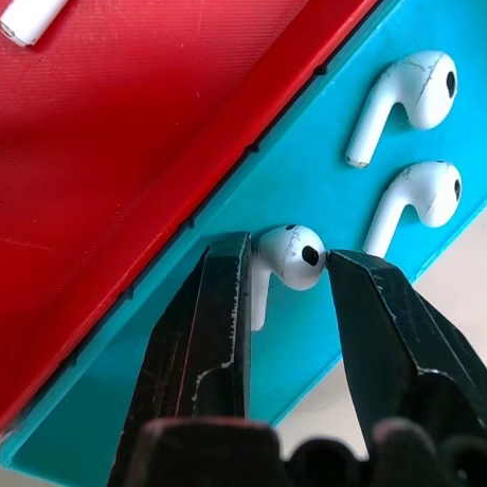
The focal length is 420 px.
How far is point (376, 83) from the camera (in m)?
0.095
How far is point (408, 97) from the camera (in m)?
0.092
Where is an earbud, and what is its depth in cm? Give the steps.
Location: (429, 185)
Edges: (372, 224), (459, 177)
Size in the image = √((459 - 372)² + (224 - 177)²) = 99 px
Physical size ≈ 2.3 cm
Depth = focal length × physical size / size in the image = 420 × 2.3 / 99 = 9.8 cm
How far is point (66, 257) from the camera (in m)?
0.092
